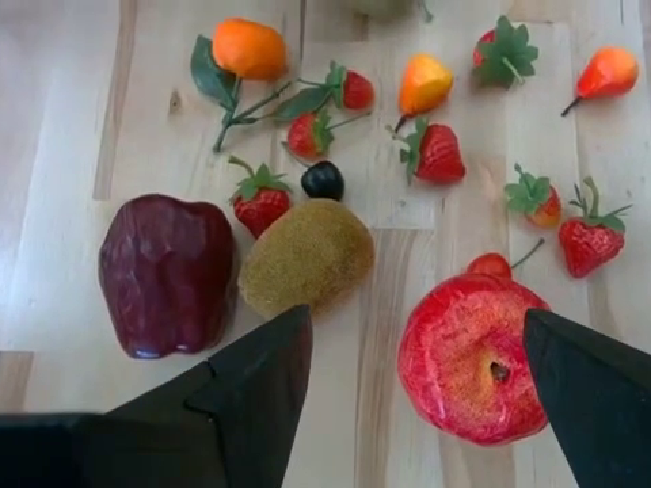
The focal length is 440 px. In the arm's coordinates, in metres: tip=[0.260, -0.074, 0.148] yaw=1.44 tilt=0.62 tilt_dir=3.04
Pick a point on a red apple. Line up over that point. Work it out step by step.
Red apple: pixel (469, 359)
Where the gripper would land: (406, 345)
Gap right in the image ≈ 0.026 m
Gap up in the image ≈ -0.007 m
Image right, in the arm's axes = (cos(yaw), sin(yaw)) = (cos(1.44), sin(1.44)) = (0.130, 0.991)
Image up, in the arm's axes = (-sin(yaw), cos(yaw)) = (-0.991, 0.130)
Move = gap right · image right + gap up · image up = 0.026 · (0.130, 0.991) + (-0.007) · (-0.991, 0.130) = (0.010, 0.025) m
Target = tip + move = (0.260, -0.074) + (0.010, 0.025) = (0.270, -0.049) m
Distance to move = √(0.010² + 0.025²) = 0.027 m
Already lined up (within 0.02 m)? 0.027 ≥ 0.02, so no
